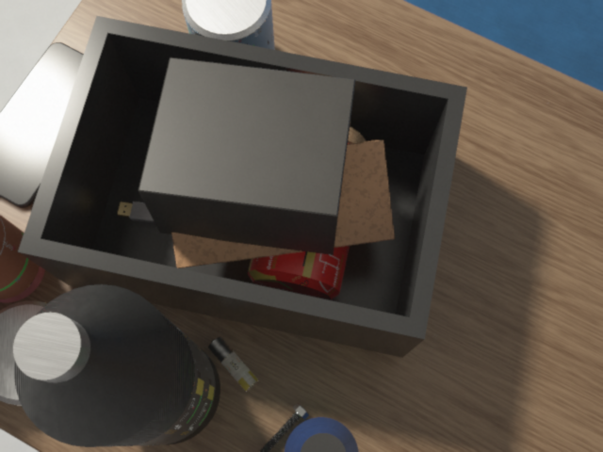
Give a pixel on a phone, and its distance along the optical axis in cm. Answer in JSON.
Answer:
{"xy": [35, 122], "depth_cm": 68.9}

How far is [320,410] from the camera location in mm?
624

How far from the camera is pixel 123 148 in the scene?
0.687 meters

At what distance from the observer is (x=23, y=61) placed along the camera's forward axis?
167.0cm

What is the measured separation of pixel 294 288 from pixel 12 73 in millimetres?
1302

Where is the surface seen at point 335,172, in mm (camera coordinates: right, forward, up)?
(23, 504, 36)

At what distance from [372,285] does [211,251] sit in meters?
0.156

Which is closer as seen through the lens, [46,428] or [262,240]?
[46,428]

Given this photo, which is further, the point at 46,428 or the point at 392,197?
the point at 392,197

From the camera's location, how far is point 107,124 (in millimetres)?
633

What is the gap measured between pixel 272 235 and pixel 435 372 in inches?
7.84

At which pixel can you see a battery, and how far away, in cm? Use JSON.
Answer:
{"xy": [233, 363], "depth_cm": 62.0}

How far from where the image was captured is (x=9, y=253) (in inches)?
22.86

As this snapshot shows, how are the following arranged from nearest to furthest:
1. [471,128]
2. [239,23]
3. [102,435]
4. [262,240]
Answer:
1. [102,435]
2. [262,240]
3. [239,23]
4. [471,128]

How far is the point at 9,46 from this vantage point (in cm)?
168.0

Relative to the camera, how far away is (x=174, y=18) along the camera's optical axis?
0.729 meters

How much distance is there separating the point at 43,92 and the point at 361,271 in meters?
0.342

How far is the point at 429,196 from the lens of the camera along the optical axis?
1.852 feet

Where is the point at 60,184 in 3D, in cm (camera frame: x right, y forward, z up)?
(-18.2, 55.8, 3.2)
